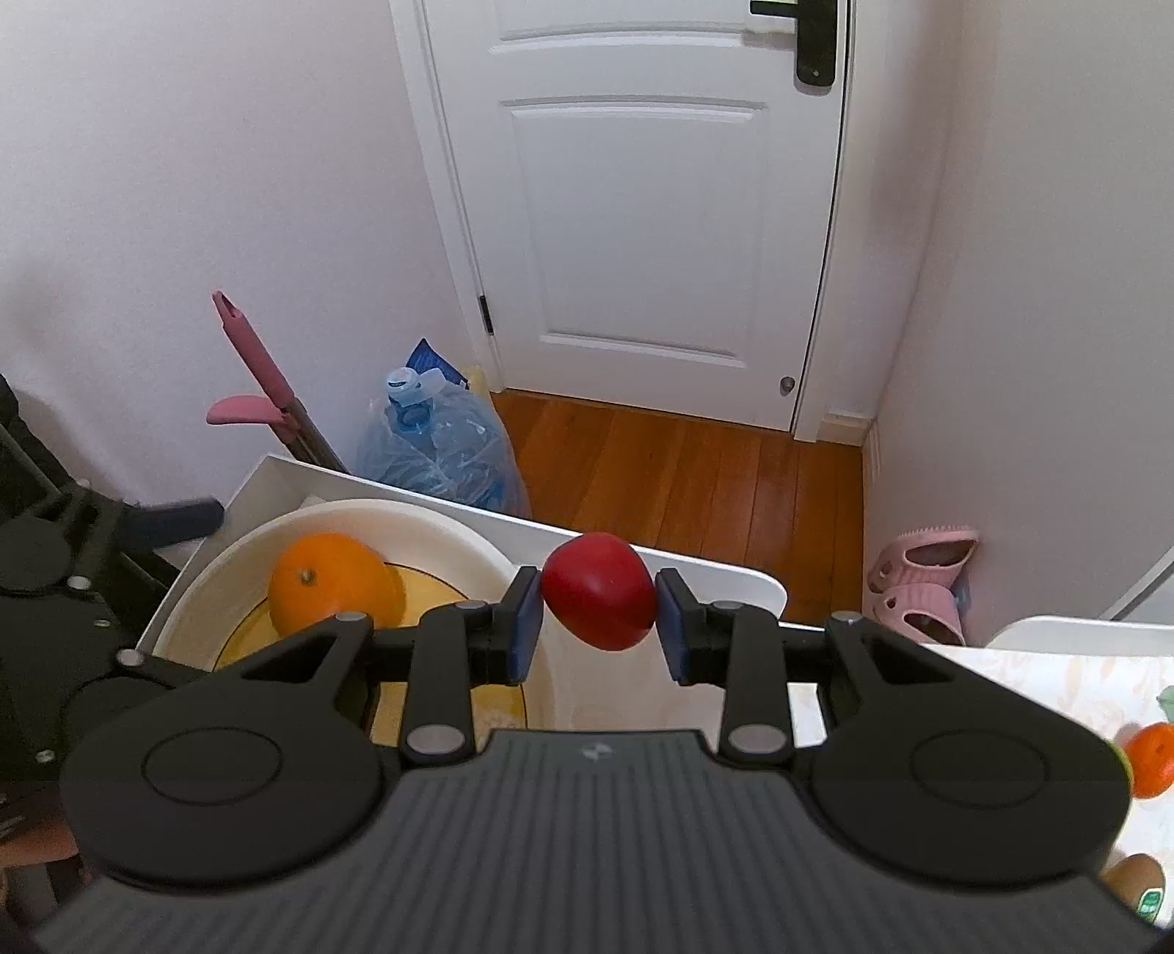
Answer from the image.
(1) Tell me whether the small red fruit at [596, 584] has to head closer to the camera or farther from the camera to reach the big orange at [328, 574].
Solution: Farther.
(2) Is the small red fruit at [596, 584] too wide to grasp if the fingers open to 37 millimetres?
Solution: No.
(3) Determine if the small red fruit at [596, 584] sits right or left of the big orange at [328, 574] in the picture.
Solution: Right.
